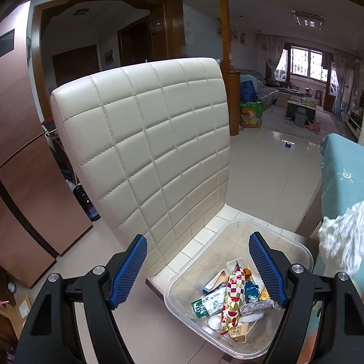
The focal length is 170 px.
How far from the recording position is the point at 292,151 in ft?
5.78

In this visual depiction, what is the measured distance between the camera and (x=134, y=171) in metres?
0.29

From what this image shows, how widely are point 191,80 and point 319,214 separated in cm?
62.5

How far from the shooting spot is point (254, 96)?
7.305 feet

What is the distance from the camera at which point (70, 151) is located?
0.671 ft

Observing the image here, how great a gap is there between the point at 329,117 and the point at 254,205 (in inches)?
168.21

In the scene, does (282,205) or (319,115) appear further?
(319,115)

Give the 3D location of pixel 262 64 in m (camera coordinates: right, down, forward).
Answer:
(2.469, -3.857, 4.115)

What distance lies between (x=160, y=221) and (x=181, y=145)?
0.17m

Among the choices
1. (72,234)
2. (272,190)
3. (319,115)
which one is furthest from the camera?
(319,115)

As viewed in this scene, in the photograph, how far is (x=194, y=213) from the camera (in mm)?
490

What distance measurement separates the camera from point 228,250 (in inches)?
19.00

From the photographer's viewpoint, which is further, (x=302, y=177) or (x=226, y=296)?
(x=302, y=177)

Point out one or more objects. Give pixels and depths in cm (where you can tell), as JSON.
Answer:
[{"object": "clear plastic bin", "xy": [306, 252]}, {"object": "cream quilted chair", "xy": [156, 146], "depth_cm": 31.3}, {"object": "tissue", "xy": [343, 238]}]

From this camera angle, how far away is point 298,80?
149.57 inches

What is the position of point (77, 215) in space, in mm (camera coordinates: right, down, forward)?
(-768, 229, 1080)

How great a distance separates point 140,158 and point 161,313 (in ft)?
2.60

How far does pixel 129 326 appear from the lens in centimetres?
61.8
